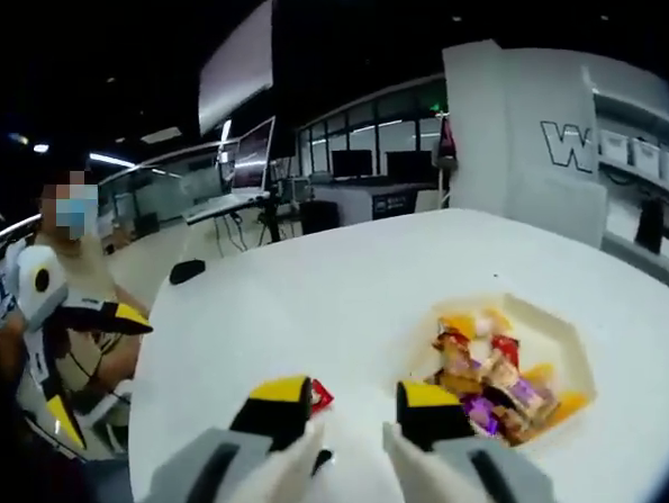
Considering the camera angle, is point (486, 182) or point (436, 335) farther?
point (486, 182)

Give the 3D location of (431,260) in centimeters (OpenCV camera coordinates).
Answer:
(19.7, 1.6, 45.4)

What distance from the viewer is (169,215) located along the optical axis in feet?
14.84

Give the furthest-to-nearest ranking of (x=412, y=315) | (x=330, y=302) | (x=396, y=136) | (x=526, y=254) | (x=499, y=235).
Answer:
(x=396, y=136)
(x=499, y=235)
(x=526, y=254)
(x=330, y=302)
(x=412, y=315)

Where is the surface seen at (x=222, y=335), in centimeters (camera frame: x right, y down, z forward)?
(-15.3, 10.9, 27.7)

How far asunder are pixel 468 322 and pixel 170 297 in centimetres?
50.5

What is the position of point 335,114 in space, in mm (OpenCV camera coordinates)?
(-20, -2890, 4359)

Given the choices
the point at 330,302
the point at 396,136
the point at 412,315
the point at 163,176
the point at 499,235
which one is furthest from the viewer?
the point at 163,176

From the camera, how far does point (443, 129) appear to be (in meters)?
2.08

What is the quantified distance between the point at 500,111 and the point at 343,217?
206.1 centimetres

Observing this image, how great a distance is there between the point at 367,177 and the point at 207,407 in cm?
284.4

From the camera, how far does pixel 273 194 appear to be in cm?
78.6

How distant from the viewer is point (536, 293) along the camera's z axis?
0.29 m

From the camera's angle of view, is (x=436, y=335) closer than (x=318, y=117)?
Yes

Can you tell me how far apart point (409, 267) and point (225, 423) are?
15.38 inches

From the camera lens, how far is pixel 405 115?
3.15m

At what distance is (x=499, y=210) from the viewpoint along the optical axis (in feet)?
6.39

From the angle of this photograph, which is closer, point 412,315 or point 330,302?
point 412,315

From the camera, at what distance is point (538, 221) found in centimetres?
164.4

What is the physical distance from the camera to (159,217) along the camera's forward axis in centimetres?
437.9

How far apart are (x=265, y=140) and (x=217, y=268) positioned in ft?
1.33

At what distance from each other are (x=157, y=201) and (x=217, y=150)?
1.88 metres

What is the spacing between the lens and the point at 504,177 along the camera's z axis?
5.960 ft
